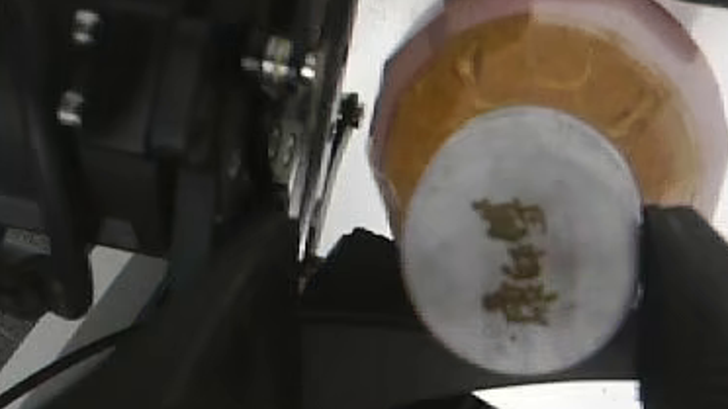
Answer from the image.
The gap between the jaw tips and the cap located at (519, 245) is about 13 millimeters.
